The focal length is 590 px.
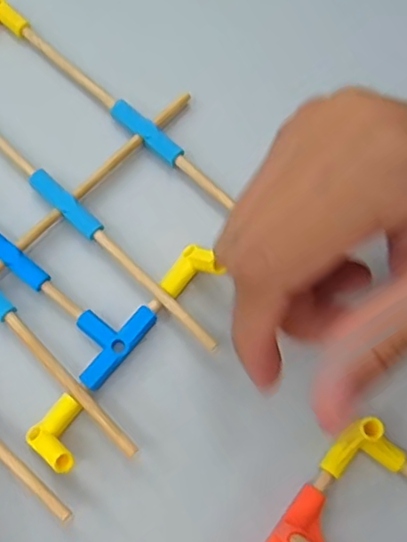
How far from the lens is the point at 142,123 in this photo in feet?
0.901

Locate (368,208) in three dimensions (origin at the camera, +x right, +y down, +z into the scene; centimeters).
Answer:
(4.2, -1.6, 15.5)

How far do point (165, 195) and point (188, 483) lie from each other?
12.8 cm

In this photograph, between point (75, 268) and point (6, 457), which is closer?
point (6, 457)

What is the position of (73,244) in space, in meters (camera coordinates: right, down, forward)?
(-0.059, -0.012, 0.265)

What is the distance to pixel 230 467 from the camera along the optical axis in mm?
243

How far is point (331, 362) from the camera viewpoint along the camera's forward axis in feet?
0.519

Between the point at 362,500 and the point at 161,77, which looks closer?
the point at 362,500

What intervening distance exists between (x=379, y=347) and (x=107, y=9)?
0.808ft

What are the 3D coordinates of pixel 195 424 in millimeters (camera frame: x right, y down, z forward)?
(-3, 65, 248)

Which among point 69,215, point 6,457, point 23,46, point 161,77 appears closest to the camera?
point 6,457

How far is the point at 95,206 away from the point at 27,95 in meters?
0.072

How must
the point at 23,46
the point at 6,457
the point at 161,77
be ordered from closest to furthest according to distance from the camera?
the point at 6,457, the point at 23,46, the point at 161,77

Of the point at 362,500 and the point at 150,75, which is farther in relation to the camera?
the point at 150,75

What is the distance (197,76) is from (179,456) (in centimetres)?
20.4

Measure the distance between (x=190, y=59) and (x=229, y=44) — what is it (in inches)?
0.94

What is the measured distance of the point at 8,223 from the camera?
10.47 inches

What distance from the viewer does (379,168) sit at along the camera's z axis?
6.02 inches

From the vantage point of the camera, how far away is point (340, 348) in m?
0.159

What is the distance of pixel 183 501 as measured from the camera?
0.237 meters

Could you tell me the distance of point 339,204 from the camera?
0.157 metres

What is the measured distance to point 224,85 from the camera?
33.2cm
